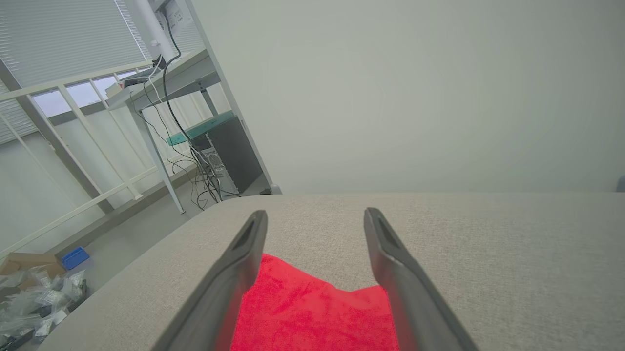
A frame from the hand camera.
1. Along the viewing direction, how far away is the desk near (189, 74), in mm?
about 955 mm
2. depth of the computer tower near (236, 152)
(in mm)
about 1592 mm
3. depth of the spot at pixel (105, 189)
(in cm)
about 178.7 cm
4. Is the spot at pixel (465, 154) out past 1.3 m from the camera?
no
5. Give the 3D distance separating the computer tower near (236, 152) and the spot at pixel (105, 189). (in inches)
about 43.3 in
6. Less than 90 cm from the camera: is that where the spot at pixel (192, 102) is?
no
